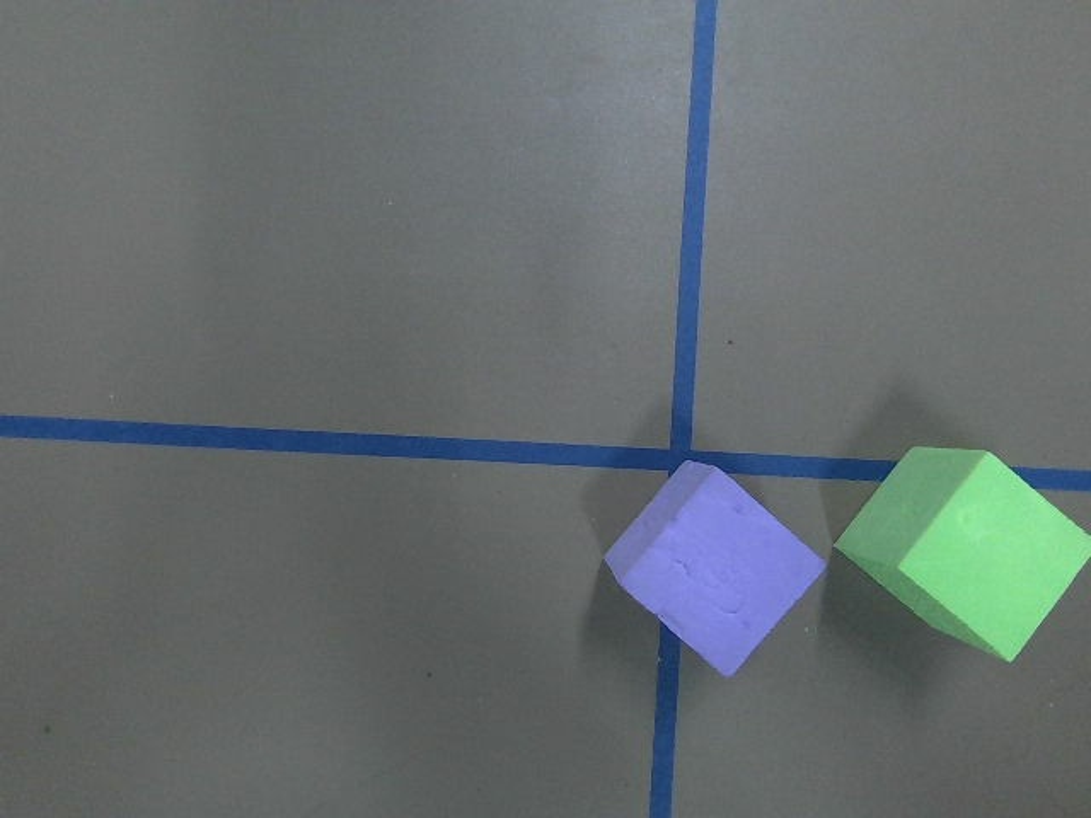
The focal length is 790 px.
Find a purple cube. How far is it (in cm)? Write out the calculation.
Location: (706, 558)
Endpoints: (661, 621), (762, 506)
Size in the image = √((762 - 661)² + (621 - 506)²) = 153 px
True size ≈ 6.0 cm
Distance = focal length × true size / size in the image = 790 × 6.0 / 153 = 31.0 cm
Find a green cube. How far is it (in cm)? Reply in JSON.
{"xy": [957, 535], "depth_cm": 31.0}
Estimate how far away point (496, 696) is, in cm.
36.2
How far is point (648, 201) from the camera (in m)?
0.368
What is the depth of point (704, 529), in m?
0.308
